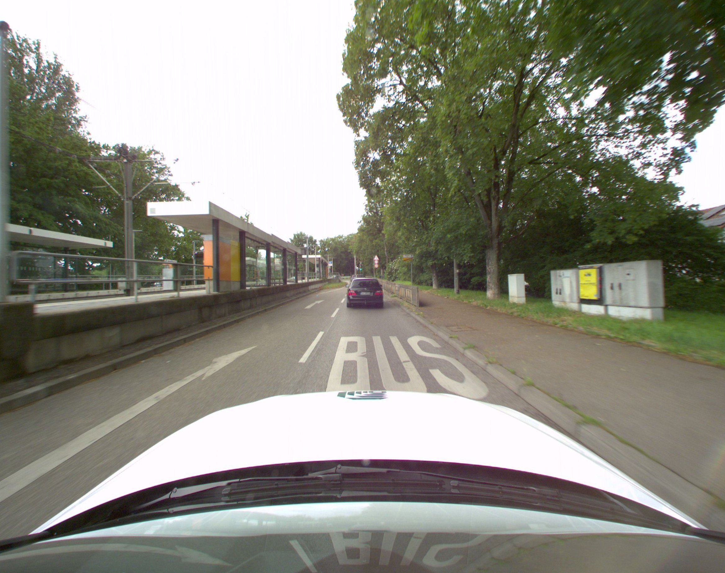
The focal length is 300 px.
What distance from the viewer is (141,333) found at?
6336 millimetres

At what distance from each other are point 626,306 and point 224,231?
1326 cm

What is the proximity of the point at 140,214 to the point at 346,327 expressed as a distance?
132ft

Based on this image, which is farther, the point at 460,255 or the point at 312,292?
the point at 312,292

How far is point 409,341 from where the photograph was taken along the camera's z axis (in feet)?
23.0

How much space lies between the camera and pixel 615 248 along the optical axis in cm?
1316

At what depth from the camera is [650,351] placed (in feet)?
16.3

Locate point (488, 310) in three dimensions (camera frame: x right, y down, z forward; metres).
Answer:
(4.46, 0.85, 10.77)

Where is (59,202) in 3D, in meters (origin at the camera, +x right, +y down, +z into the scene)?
(-23.58, -6.46, 22.82)

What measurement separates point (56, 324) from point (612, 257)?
17435 millimetres

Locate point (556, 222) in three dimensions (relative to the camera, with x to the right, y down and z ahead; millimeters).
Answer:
(9299, -3065, 14515)

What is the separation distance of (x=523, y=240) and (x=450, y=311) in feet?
25.3

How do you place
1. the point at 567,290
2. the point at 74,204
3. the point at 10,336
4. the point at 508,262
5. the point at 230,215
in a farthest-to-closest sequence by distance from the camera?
the point at 74,204, the point at 508,262, the point at 230,215, the point at 567,290, the point at 10,336

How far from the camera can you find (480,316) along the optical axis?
9.66m

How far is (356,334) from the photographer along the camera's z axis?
803 cm

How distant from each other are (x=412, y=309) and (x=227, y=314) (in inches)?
277

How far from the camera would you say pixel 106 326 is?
208 inches

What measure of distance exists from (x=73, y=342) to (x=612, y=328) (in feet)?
32.4

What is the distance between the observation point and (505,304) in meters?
10.8

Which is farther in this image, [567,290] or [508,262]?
[508,262]

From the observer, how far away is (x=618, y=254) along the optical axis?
12.9 m

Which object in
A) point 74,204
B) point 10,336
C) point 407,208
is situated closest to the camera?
point 10,336

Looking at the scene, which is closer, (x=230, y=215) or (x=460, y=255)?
(x=230, y=215)
